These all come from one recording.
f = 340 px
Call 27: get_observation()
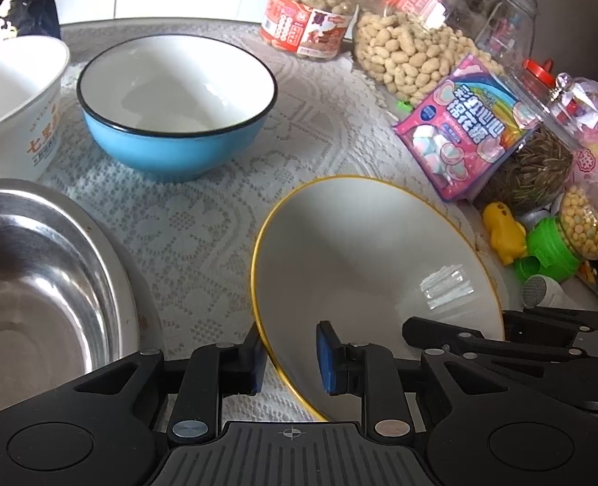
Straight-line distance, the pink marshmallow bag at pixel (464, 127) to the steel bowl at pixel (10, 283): 419 millimeters.
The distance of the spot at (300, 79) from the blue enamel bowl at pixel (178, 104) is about 178 millimeters.
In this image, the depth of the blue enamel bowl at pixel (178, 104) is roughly 273 millimeters.
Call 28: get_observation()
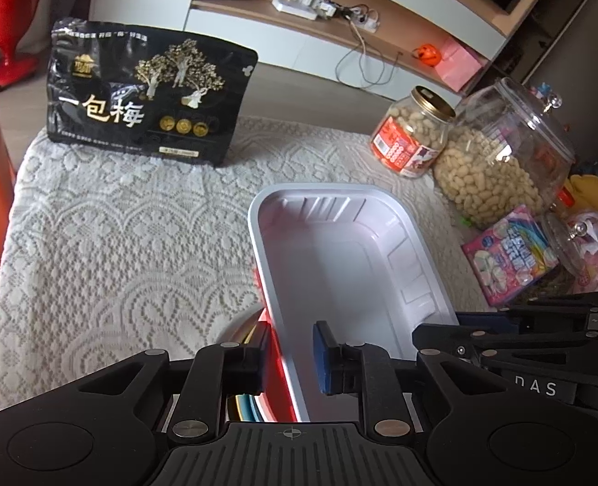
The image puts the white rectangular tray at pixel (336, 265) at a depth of 215 millimeters.
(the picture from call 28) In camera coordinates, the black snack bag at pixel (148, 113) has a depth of 340 millimeters.
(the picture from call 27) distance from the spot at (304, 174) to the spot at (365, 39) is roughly 275 millimeters
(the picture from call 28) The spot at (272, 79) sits 1496 millimeters from the camera.
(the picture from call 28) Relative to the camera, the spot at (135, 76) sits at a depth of 305 millimeters.
